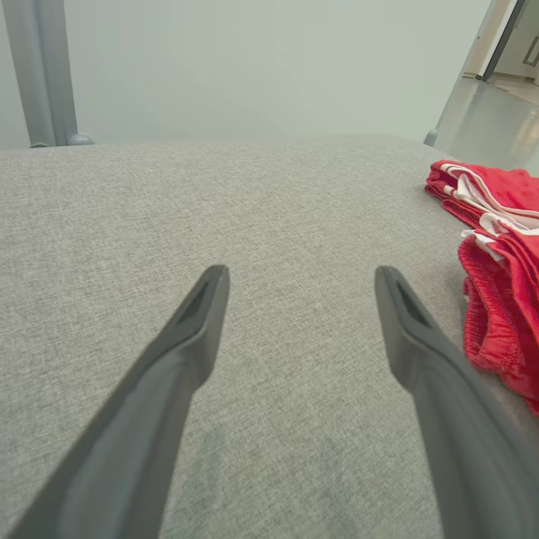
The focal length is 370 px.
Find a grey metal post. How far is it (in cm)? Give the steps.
Pixel: (39, 53)
Opposite edges: (17, 78), (70, 67)
Size in the image = √((70 - 17)² + (78 - 67)²) = 54 px
Actual size ≈ 6.7 cm
Distance = focal length × actual size / size in the image = 370 × 6.7 / 54 = 45.9 cm
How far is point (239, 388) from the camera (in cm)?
16.2
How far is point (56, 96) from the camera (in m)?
0.507
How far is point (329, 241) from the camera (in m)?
0.270
